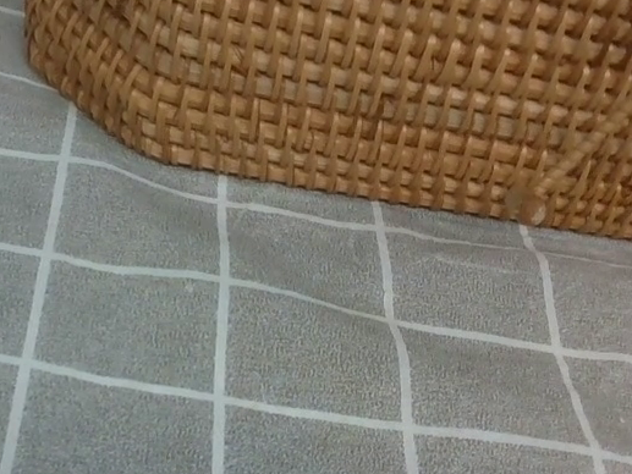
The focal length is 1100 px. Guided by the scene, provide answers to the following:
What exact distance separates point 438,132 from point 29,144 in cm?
11.6

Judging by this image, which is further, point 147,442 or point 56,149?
point 56,149

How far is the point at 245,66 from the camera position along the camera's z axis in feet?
1.001

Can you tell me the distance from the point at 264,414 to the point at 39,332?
0.058 meters

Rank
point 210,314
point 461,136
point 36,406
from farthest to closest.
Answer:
point 461,136, point 210,314, point 36,406

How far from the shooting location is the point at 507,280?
329 mm

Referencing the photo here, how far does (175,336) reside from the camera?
0.892 feet

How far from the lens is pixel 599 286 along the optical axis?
0.339 meters

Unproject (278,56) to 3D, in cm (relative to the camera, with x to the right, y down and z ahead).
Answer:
(-1.1, -4.9, 30.5)

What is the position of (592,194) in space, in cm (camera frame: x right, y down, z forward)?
(8.1, -1.2, 34.6)

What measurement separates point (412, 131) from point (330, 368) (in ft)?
0.263

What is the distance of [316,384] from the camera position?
274mm

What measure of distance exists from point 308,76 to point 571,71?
0.071 meters

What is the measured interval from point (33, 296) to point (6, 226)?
2.6cm

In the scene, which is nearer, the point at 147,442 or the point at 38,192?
the point at 147,442

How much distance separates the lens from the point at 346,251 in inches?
12.52

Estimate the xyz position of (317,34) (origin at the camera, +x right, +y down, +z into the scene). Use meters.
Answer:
(0.000, -0.054, 0.302)

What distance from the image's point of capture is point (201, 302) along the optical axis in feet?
0.930

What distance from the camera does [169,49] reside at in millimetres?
301

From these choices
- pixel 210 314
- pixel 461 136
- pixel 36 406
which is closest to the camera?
pixel 36 406

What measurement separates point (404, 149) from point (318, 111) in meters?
0.029

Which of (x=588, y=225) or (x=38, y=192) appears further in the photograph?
(x=588, y=225)

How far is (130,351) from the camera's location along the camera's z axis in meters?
0.264
